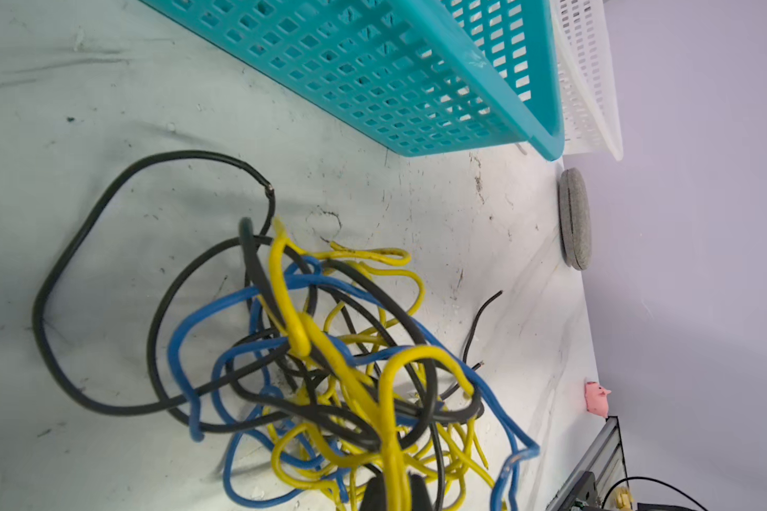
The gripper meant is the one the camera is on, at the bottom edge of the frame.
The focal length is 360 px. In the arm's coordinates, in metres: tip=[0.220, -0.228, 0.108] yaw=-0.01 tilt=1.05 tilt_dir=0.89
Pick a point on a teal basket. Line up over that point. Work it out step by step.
Teal basket: at (393, 61)
Spot straight below the gripper: (236, 467)
Offset right in the image ≈ 0.015 m
Offset up in the image ≈ 0.161 m
Image right, in the arm's axes = (cos(yaw), sin(yaw)) = (cos(-0.01), sin(-0.01)) = (1.000, -0.010)
Image up, in the arm's axes = (-sin(yaw), cos(yaw)) = (0.010, 1.000)
Move = offset right × image right + offset up × image up = 0.015 × (1.000, -0.010) + 0.161 × (0.010, 1.000) = (0.017, 0.161) m
New position = tip + move = (0.220, -0.228) + (0.017, 0.161) = (0.237, -0.067) m
Distance to move = √(0.017² + 0.161²) = 0.162 m
Lined up already (within 0.02 m)? 0.162 ≥ 0.02, so no
